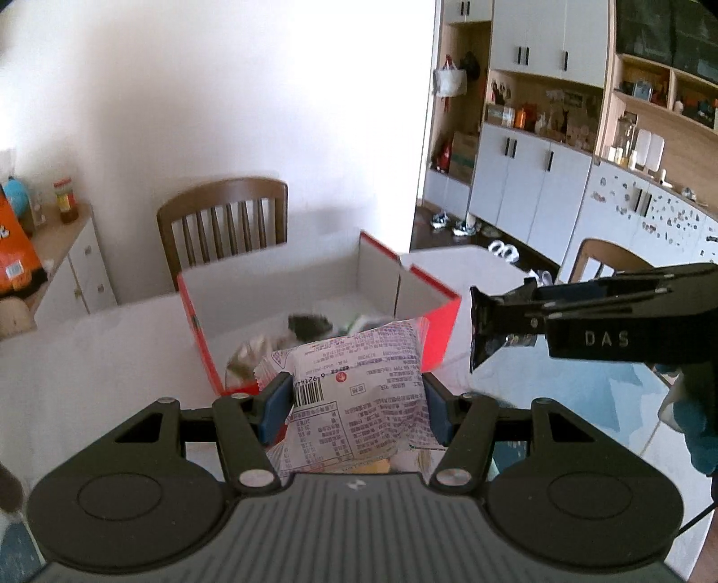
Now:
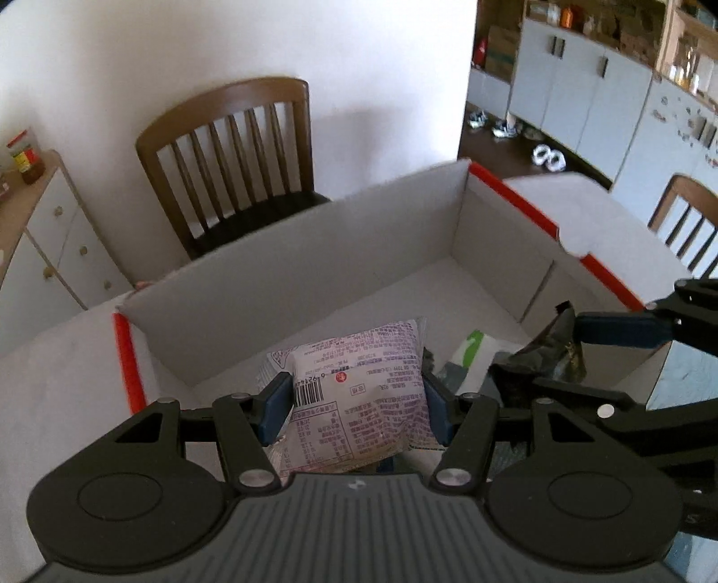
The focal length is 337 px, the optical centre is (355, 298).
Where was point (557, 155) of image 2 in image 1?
[510, 248]
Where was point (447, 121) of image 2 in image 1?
[397, 217]
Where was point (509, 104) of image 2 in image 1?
[468, 205]
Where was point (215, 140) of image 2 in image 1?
[214, 222]
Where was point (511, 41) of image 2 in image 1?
[471, 145]
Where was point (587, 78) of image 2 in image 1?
[535, 173]
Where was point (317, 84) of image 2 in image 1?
[294, 185]
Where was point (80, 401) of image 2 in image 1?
[119, 346]
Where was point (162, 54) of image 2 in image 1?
[183, 145]
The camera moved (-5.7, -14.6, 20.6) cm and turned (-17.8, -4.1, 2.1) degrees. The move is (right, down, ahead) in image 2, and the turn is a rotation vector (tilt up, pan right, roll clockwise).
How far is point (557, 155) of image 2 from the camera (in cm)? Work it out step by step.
In image 1: (510, 248)
Lens distortion: too large to triangulate
Estimated depth ~ 185.8 cm
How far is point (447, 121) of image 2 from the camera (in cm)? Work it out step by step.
In image 1: (397, 217)
Lens distortion: too large to triangulate
Estimated depth ~ 107.6 cm
